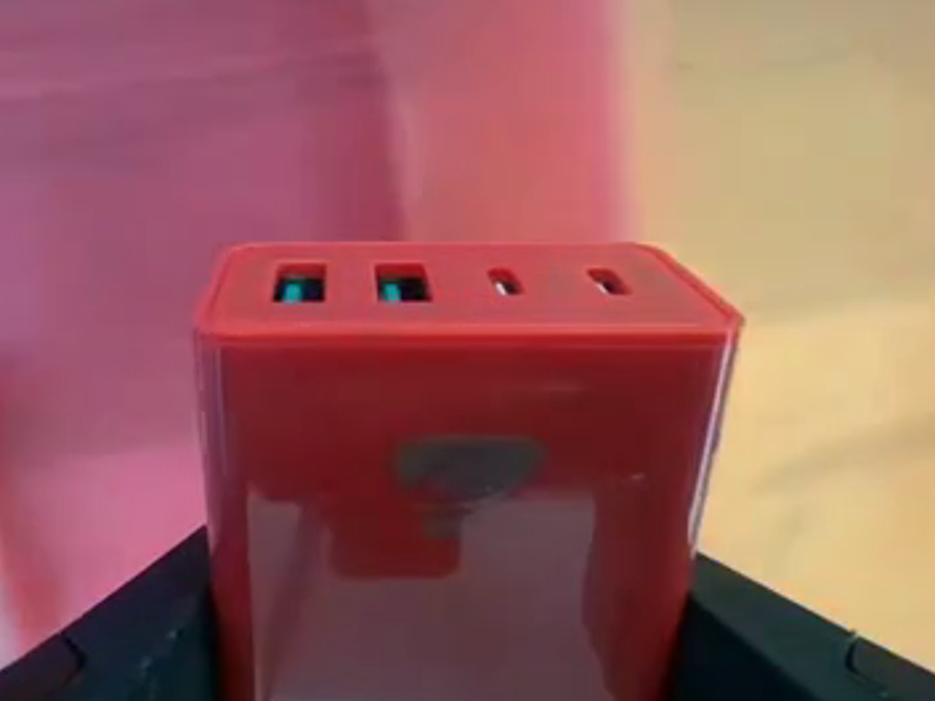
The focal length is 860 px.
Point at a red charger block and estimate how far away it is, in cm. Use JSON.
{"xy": [466, 516], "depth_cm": 7.7}
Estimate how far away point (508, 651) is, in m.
0.08
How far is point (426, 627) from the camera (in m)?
0.08
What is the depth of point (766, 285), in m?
0.21
